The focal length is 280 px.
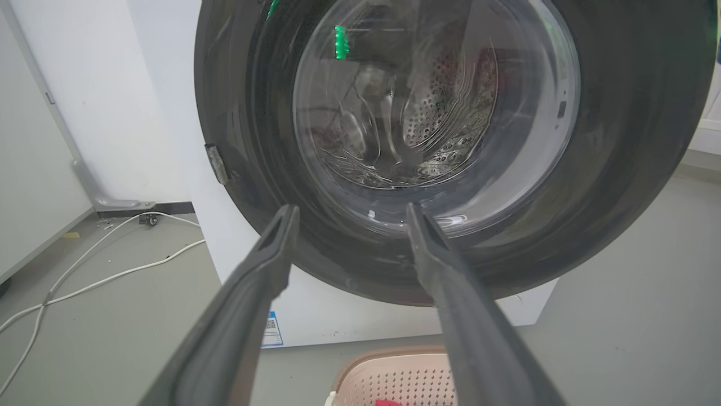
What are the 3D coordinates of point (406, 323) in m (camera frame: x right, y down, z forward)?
(0.093, 0.251, 0.542)

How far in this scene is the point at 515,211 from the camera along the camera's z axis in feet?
1.25

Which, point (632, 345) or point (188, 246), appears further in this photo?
point (188, 246)

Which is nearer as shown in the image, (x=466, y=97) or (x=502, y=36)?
(x=502, y=36)

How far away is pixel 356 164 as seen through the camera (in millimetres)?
414

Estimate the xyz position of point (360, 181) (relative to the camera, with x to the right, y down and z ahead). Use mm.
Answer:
(2, -20, 426)

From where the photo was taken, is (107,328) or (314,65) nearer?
(314,65)

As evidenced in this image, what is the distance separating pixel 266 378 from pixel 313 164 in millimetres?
444

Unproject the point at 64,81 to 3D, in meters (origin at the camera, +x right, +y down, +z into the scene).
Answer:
(-0.886, -0.343, 0.787)

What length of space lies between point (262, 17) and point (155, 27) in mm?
113

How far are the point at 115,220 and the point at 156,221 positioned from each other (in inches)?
6.67

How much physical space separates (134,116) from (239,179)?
817 mm

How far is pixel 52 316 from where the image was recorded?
0.66 metres

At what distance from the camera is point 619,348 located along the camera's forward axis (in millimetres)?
555

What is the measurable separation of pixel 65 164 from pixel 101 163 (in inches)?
3.73

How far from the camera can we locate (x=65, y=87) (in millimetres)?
796

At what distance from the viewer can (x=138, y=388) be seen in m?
0.51

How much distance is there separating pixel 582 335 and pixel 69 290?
1.29 meters

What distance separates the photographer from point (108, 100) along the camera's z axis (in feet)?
2.72

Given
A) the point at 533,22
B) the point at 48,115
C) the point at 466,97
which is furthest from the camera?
the point at 48,115

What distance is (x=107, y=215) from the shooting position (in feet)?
3.29

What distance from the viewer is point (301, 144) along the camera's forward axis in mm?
356

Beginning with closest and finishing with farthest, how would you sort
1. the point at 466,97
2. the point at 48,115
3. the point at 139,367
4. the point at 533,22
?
the point at 533,22 → the point at 466,97 → the point at 139,367 → the point at 48,115
